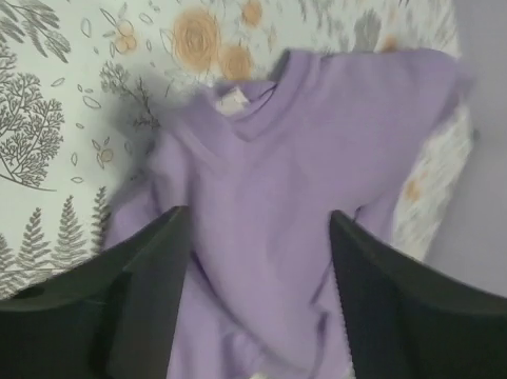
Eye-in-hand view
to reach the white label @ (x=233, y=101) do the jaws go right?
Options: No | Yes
No
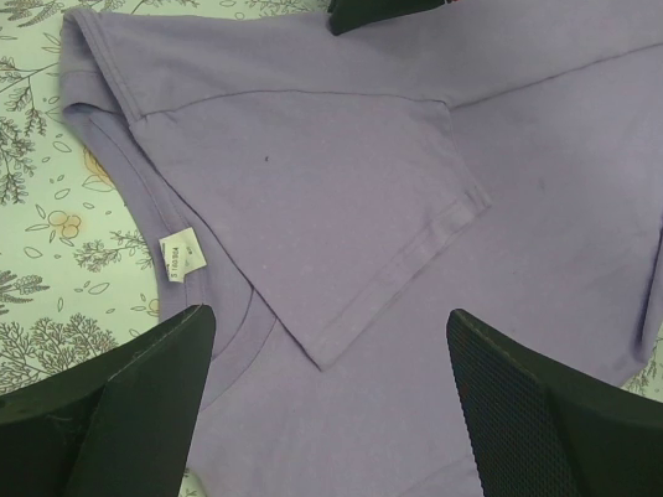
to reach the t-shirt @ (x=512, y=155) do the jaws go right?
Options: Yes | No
Yes
